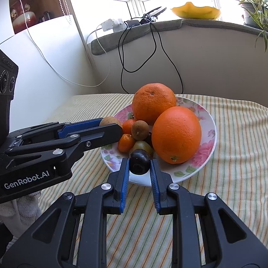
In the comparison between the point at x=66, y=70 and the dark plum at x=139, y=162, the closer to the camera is the dark plum at x=139, y=162.
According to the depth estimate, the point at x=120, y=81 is 554 millimetres from the camera.
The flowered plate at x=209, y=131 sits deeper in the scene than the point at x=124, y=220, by 25 millimetres.
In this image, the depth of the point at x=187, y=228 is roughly 43 millimetres.
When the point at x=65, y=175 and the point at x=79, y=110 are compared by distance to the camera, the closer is the point at x=65, y=175.
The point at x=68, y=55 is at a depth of 430 millimetres.
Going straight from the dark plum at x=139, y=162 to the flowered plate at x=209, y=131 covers 111 millimetres.
